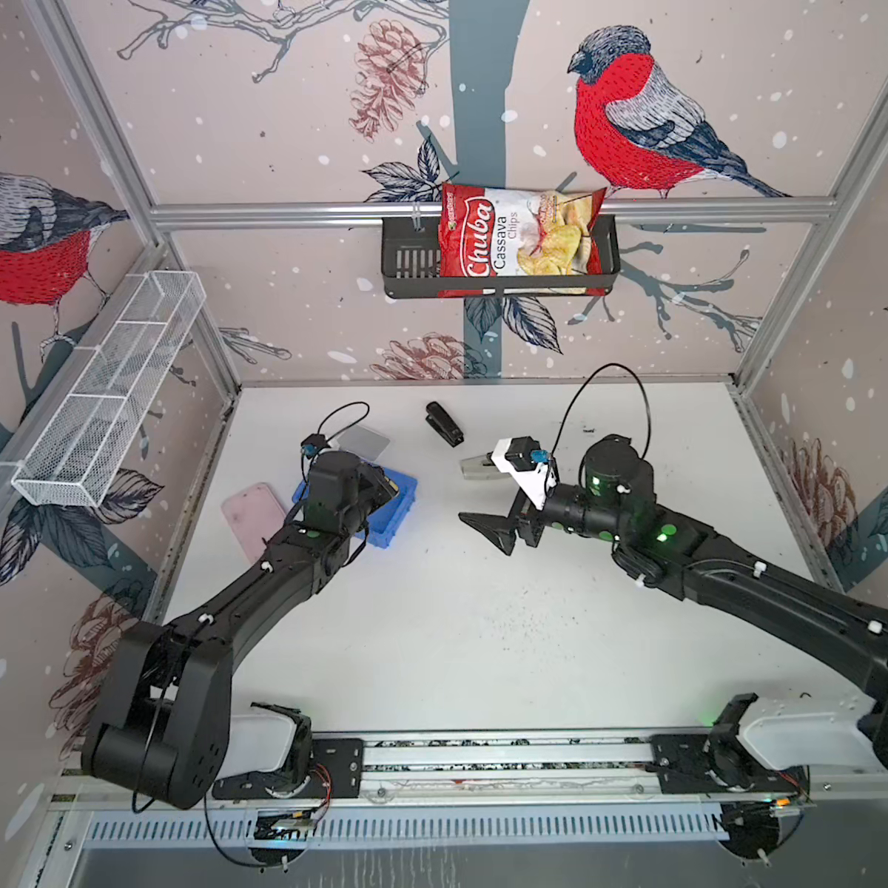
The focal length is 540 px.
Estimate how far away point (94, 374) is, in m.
0.774
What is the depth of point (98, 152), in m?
0.840
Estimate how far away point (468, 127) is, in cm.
87.6
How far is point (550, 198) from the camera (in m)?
0.857
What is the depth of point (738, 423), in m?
1.167
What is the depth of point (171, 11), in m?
0.742
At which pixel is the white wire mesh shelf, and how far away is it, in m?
(70, 461), 0.707 m
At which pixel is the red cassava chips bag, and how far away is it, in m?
(483, 231), 0.890 m
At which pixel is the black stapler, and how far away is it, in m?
(451, 433), 1.103 m
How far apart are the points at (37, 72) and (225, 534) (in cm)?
73.7
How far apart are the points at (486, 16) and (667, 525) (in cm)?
74.2
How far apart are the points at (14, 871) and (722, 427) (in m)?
1.361
